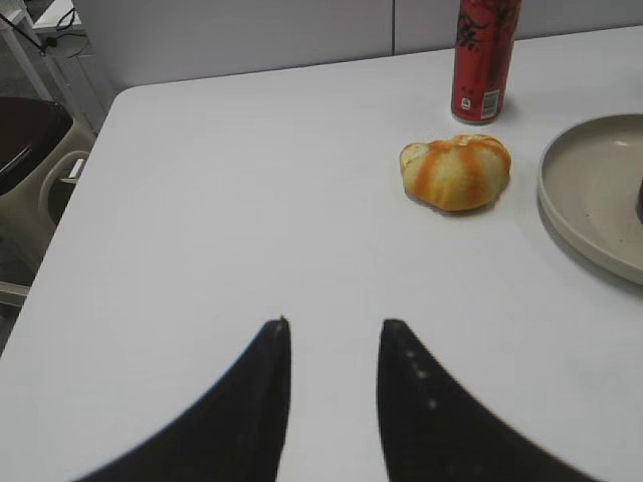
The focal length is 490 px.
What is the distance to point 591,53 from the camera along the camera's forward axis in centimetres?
57.9

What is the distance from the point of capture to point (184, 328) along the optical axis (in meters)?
0.390

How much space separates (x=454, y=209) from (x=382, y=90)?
0.720 ft

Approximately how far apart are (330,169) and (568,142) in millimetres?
219

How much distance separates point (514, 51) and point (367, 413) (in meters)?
0.476

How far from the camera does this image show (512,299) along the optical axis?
36.9 centimetres

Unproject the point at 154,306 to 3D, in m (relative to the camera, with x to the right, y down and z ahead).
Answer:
(-0.138, 0.068, 0.408)

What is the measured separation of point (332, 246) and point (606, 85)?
0.357 metres

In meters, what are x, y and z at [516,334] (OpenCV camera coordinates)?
(0.137, 0.078, 0.350)

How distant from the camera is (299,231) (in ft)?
1.452

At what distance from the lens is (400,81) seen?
58.9 centimetres

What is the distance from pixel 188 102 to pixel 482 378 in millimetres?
469

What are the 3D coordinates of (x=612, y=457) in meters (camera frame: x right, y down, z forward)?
(0.170, 0.137, 0.292)

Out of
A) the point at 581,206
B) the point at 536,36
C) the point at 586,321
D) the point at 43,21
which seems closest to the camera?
the point at 586,321

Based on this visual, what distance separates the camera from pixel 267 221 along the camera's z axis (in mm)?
457

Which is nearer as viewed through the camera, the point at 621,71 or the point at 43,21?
the point at 621,71

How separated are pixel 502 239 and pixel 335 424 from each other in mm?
202

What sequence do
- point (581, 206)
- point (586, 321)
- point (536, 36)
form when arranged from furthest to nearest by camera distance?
point (536, 36) → point (581, 206) → point (586, 321)

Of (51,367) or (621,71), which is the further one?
(621,71)

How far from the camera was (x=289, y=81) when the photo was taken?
621 mm

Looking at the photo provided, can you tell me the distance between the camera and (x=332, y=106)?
1.873ft

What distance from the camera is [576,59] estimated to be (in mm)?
573

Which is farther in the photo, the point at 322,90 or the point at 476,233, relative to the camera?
the point at 322,90
